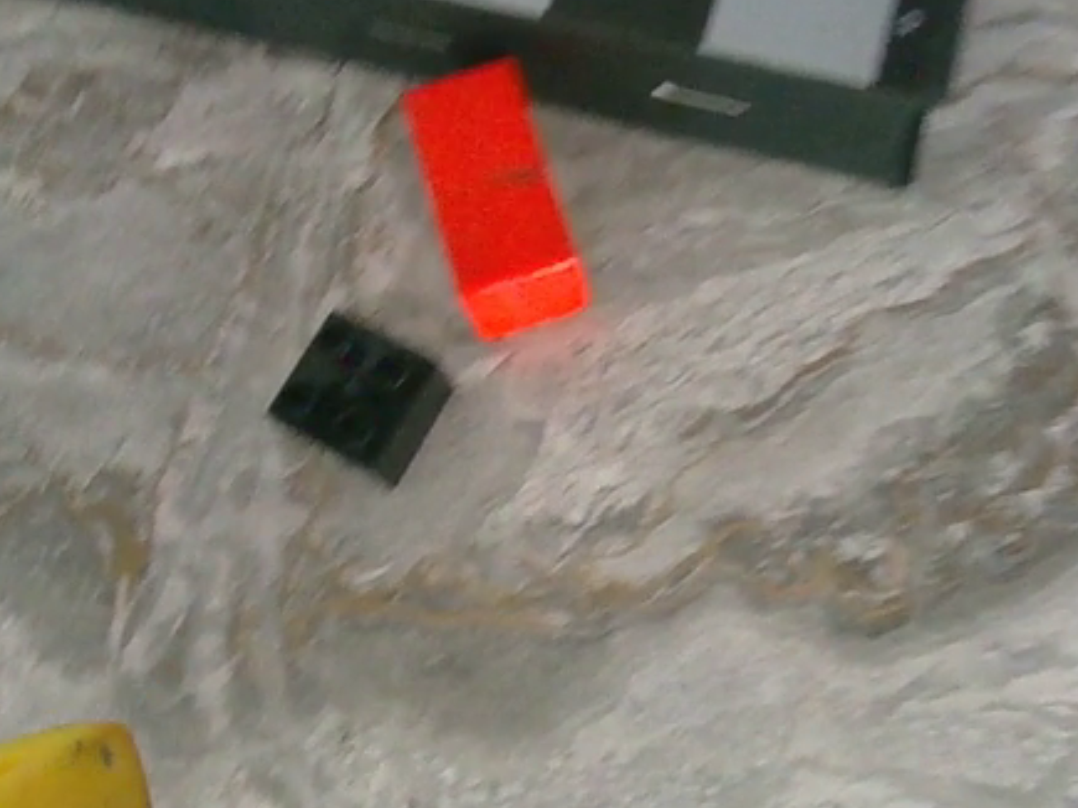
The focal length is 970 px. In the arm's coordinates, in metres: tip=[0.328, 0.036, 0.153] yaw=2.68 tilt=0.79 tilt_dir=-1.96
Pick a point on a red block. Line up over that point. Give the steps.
Red block: at (491, 199)
Where the gripper would land: (667, 752)
Offset right in the image ≈ -0.037 m
Offset up in the image ≈ 0.127 m
Image right, in the arm's axes = (cos(yaw), sin(yaw)) = (cos(2.68), sin(2.68)) = (-0.895, 0.445)
Image up, in the arm's axes = (-sin(yaw), cos(yaw)) = (-0.445, -0.895)
Move = offset right × image right + offset up × image up = -0.037 × (-0.895, 0.445) + 0.127 × (-0.445, -0.895) = (-0.023, -0.130) m
New position = tip + move = (0.328, 0.036) + (-0.023, -0.130) = (0.305, -0.094) m
Length of the move = √((-0.023)² + (-0.130)²) = 0.132 m
Lined up already (within 0.02 m)? 0.132 ≥ 0.02, so no
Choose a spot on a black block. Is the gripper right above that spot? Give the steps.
Black block: at (358, 397)
Where the gripper would land: (667, 752)
Offset right in the image ≈ -0.070 m
Offset up in the image ≈ 0.081 m
Image right, in the arm's axes = (cos(yaw), sin(yaw)) = (cos(2.68), sin(2.68)) = (-0.895, 0.445)
Image up, in the arm's axes = (-sin(yaw), cos(yaw)) = (-0.445, -0.895)
Move = offset right × image right + offset up × image up = -0.070 × (-0.895, 0.445) + 0.081 × (-0.445, -0.895) = (0.027, -0.104) m
New position = tip + move = (0.328, 0.036) + (0.027, -0.104) = (0.355, -0.068) m
Length of the move = √(0.027² + (-0.104)²) = 0.107 m
Lined up (within 0.02 m)? 0.107 ≥ 0.02, so no
